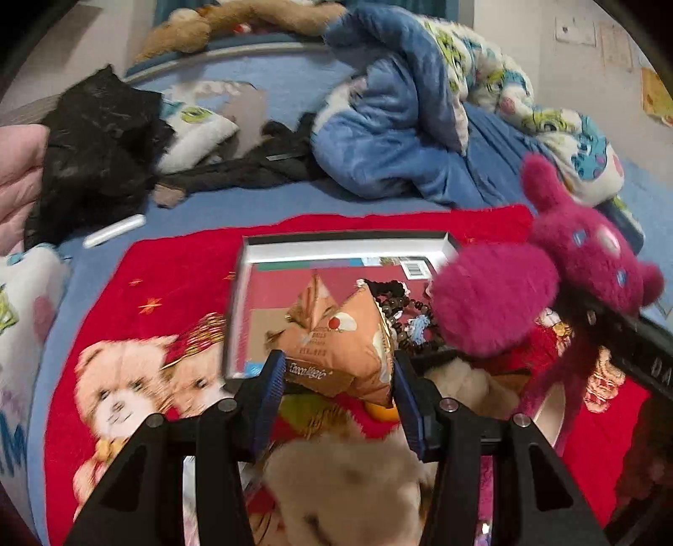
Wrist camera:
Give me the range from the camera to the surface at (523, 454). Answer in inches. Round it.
2
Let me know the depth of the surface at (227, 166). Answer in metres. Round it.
0.61
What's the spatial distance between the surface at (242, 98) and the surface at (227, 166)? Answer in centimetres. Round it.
40
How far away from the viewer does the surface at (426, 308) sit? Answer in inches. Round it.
11
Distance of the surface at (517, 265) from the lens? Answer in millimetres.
85
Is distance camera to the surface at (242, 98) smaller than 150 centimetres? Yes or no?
Yes.
